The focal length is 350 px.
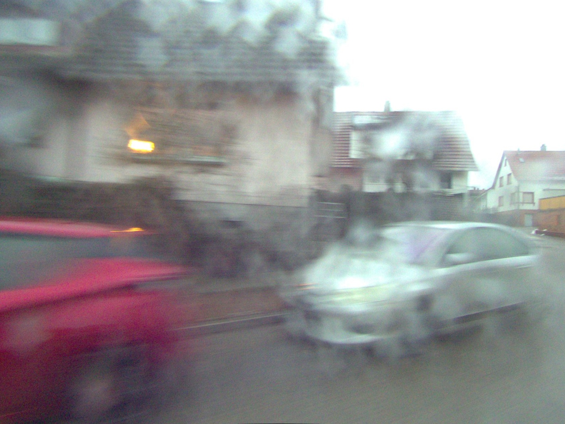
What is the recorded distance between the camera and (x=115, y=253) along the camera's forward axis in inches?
102

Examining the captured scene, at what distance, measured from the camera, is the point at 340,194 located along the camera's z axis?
1527 centimetres

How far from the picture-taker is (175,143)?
6.51 m

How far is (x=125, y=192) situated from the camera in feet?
18.4

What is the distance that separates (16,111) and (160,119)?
4048 millimetres

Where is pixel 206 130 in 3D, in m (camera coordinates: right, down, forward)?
(-1.32, -1.34, 6.01)

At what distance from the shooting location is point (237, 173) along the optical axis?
7919mm

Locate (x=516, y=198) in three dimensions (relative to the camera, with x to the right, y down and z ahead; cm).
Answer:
(2961, -159, 4408)

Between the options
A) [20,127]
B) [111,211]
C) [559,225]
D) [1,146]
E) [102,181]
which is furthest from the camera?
[559,225]

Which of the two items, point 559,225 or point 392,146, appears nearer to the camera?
point 392,146

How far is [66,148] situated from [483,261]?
875 cm

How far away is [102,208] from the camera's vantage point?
539 centimetres

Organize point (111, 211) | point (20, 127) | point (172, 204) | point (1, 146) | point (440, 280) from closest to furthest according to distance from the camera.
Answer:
point (440, 280) → point (111, 211) → point (172, 204) → point (20, 127) → point (1, 146)

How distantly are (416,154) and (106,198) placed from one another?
9.67m

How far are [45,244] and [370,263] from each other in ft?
10.6

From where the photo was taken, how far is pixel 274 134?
793 centimetres

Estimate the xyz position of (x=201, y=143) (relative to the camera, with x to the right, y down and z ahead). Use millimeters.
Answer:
(-1536, -1240, 6613)

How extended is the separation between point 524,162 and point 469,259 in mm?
51344

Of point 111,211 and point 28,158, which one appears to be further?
point 28,158

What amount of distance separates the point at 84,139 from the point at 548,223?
1282 inches

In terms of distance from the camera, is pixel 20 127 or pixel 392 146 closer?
pixel 20 127

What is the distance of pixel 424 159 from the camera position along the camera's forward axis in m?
12.3

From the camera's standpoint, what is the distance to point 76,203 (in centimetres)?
526
